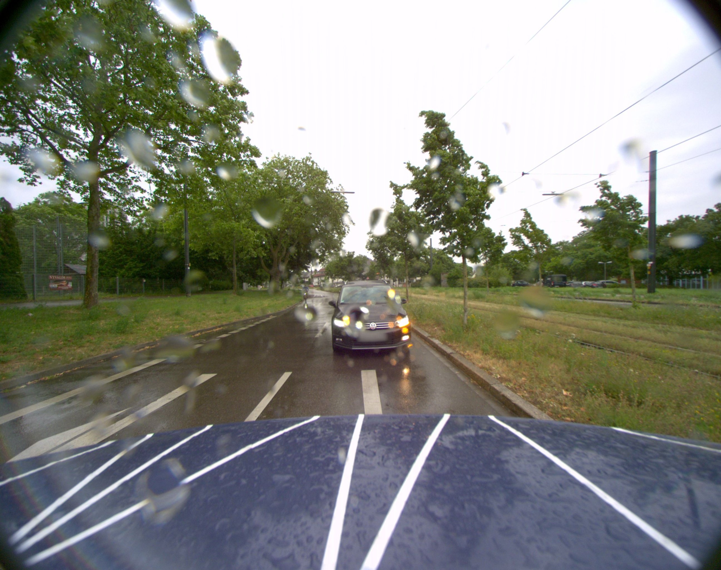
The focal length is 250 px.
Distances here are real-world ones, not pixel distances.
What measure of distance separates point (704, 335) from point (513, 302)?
33.9ft

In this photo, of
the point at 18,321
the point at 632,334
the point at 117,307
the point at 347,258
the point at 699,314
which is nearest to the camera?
the point at 632,334

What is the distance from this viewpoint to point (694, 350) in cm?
556

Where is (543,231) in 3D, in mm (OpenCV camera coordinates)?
(12359, -3829, 17200)

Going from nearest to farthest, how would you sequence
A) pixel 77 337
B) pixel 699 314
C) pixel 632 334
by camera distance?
pixel 77 337, pixel 632 334, pixel 699 314

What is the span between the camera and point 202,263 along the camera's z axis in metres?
29.4

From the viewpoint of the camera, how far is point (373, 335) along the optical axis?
506 cm

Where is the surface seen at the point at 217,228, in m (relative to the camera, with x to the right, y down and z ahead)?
(-10.57, -4.32, 18.53)

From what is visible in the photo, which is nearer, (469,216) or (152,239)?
(469,216)

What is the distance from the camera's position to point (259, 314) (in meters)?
13.5

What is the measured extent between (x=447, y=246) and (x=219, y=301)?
16.4 metres

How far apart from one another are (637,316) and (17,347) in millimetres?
18764

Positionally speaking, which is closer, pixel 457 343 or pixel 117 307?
pixel 457 343

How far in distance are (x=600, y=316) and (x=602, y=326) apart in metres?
3.42

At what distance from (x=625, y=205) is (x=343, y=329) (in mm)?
14826

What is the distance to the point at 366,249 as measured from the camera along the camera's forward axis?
21167 millimetres

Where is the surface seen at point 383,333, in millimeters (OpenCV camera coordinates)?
(447, 923, 5195)

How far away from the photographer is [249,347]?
7.09 m

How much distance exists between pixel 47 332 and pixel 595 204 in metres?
22.3

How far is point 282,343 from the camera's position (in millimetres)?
7438

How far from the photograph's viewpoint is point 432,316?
31.2ft

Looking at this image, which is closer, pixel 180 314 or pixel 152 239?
pixel 180 314

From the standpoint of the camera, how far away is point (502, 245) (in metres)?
21.4
